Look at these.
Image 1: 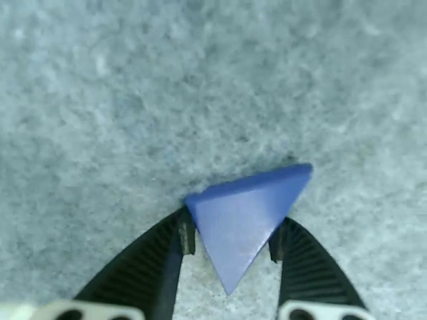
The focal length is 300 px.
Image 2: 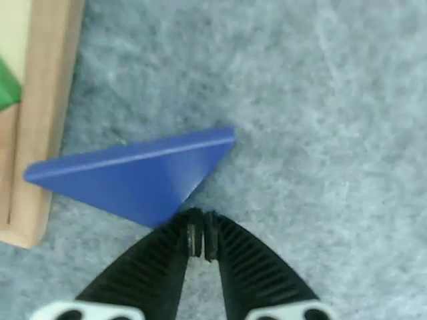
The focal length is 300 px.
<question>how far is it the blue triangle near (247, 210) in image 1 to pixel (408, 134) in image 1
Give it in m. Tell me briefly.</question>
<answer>Just about 0.057 m.</answer>
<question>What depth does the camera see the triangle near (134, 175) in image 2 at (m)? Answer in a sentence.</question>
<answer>The depth is 0.091 m.</answer>
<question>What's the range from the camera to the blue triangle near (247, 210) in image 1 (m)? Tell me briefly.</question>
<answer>0.101 m from the camera.</answer>
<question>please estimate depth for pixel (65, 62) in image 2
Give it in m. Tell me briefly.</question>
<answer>Maybe 0.084 m.</answer>
